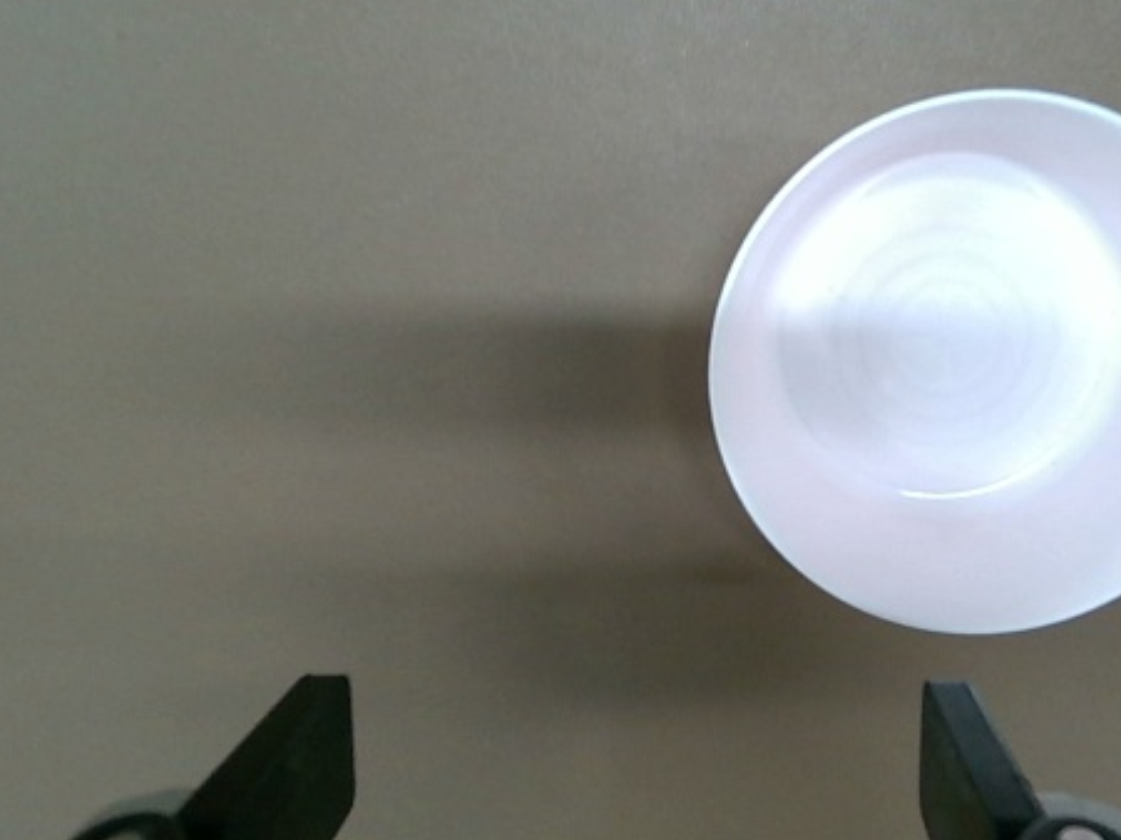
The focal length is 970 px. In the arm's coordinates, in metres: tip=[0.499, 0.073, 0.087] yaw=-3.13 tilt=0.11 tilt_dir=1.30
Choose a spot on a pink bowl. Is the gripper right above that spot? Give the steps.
Pink bowl: at (990, 361)
Spot straight below the gripper: (674, 497)
Error right in the image ≈ 0.081 m
Error up in the image ≈ 0.037 m
Image right, in the arm's axes = (cos(yaw), sin(yaw)) = (cos(-3.13), sin(-3.13)) = (-1.000, -0.012)
Image up, in the arm's axes = (-sin(yaw), cos(yaw)) = (0.012, -1.000)
Move = error right · image right + error up · image up = 0.081 · (-1.000, -0.012) + 0.037 · (0.012, -1.000) = (-0.081, -0.038) m
Goal = tip + move = (0.499, 0.073) + (-0.081, -0.038) = (0.418, 0.035) m
Distance to move = √((-0.081)² + (-0.038)²) = 0.089 m
Lined up (within 0.02 m)? 0.089 ≥ 0.02, so no
